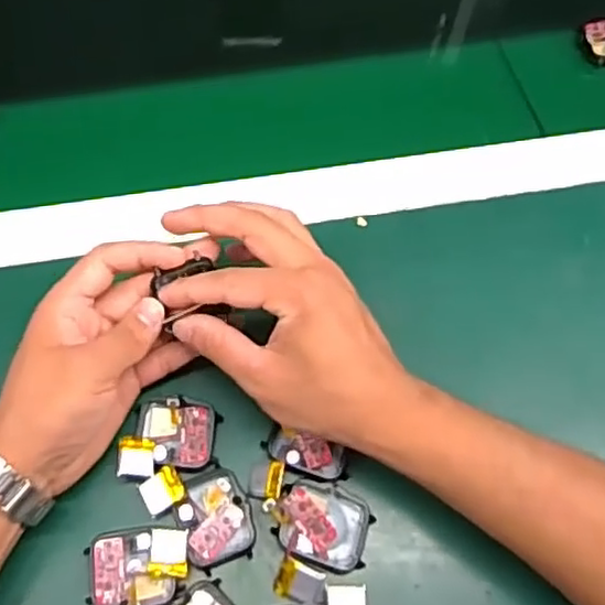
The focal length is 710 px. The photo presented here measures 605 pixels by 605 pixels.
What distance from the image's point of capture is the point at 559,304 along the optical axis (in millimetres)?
460

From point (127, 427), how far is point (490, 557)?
0.200 meters

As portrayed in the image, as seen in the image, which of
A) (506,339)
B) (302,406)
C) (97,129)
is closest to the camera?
(302,406)

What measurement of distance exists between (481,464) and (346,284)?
0.332 ft

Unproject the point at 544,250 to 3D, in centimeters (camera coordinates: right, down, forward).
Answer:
(15.2, -3.5, 47.0)

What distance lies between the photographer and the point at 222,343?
360 mm

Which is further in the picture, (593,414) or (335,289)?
(593,414)

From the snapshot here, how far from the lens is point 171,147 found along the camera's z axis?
23.09 inches

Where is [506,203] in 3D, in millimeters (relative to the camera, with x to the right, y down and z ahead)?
(132, -67, 477)

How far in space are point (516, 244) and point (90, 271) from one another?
0.888 ft

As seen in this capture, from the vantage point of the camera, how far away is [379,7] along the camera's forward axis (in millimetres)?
1077

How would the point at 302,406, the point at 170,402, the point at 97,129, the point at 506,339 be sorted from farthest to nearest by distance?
the point at 97,129 → the point at 506,339 → the point at 170,402 → the point at 302,406

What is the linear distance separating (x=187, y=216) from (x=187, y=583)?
0.187 metres

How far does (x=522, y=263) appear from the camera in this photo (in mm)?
467

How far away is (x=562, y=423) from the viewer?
0.430 m

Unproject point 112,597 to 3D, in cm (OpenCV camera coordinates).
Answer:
(-9.6, 14.6, 36.2)

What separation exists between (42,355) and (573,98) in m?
0.433

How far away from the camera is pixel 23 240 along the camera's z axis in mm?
532

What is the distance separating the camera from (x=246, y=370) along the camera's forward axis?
1.137 feet

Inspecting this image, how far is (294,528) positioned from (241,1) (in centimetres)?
90.3

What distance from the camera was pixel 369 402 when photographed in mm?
344

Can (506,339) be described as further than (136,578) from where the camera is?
Yes
